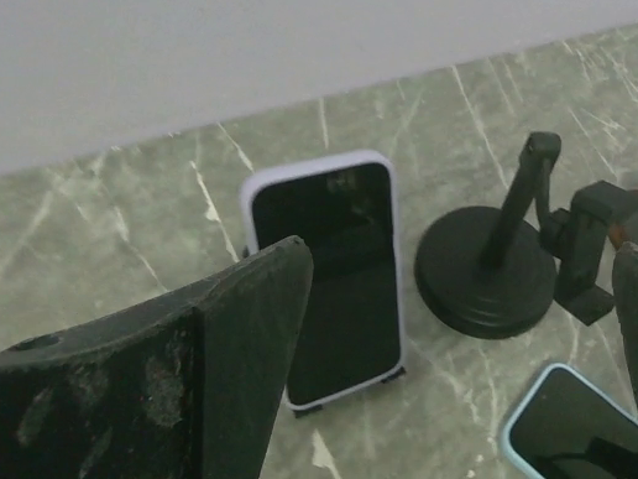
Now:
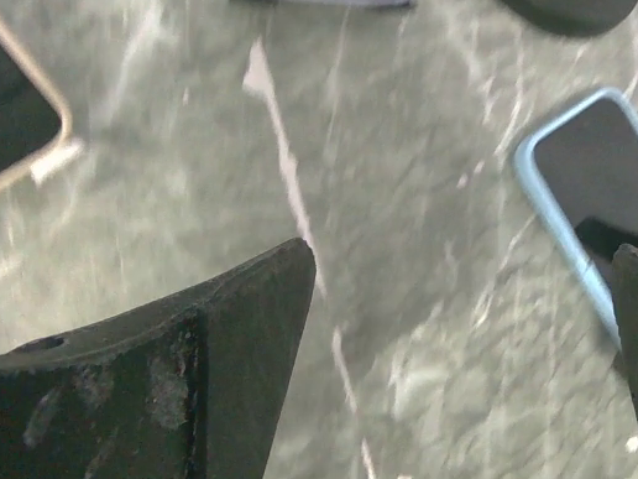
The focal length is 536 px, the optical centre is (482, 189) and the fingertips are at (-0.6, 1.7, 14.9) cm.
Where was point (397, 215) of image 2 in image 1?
out of view
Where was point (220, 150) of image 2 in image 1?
out of view
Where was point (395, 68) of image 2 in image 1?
[405, 410]
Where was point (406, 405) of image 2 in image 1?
out of view
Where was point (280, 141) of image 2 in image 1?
out of view
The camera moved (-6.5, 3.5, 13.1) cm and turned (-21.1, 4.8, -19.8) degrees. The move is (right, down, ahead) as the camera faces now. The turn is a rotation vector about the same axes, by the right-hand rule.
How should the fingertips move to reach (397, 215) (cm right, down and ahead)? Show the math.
In image 1: out of view, so can't triangulate
Estimated depth ≈ 21.7 cm
Right of the camera = (x − centre x) × depth / focal length = (397 − 482) × 21.7 / 536 = -3.4 cm
Down from the camera = (y − centre y) × depth / focal length = (215 − 189) × 21.7 / 536 = 1.1 cm
From the fingertips = (right, down, depth) − fingertips = (-3.4, 1.1, 21.7) − (-0.6, 1.7, 14.9) = (-2.8, -0.6, 6.8) cm
Between the fingers? no
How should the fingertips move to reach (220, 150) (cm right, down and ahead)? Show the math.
In image 1: out of view, so can't triangulate
Estimated depth ≈ 19.2 cm
Right of the camera = (x − centre x) × depth / focal length = (220 − 482) × 19.2 / 536 = -9.4 cm
Down from the camera = (y − centre y) × depth / focal length = (150 − 189) × 19.2 / 536 = -1.4 cm
From the fingertips = (right, down, depth) − fingertips = (-9.4, -1.4, 19.2) − (-0.6, 1.7, 14.9) = (-8.8, -3.1, 4.3) cm
Between the fingers? no
